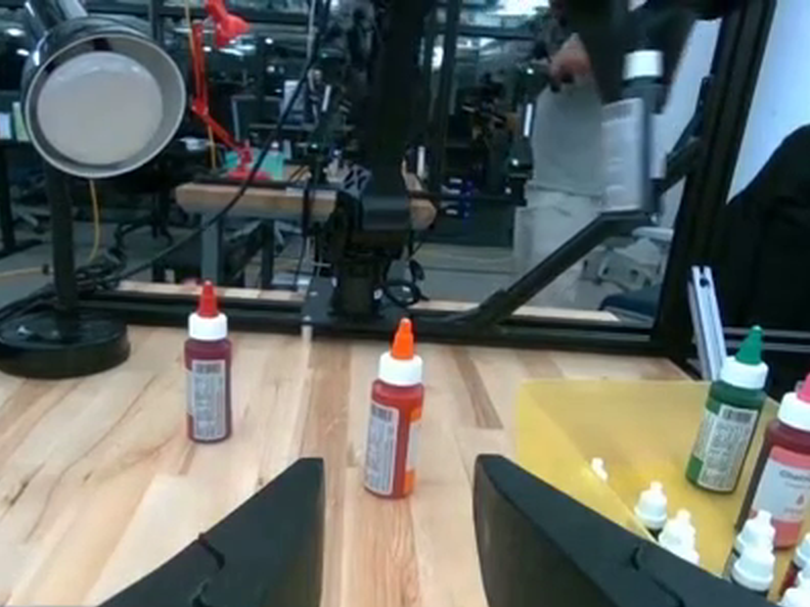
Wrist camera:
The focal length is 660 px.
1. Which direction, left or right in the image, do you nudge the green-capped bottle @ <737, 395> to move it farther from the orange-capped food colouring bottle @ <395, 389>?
right
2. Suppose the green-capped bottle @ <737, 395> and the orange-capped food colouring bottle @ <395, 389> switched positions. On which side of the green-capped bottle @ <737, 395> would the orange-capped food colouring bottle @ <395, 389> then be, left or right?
right
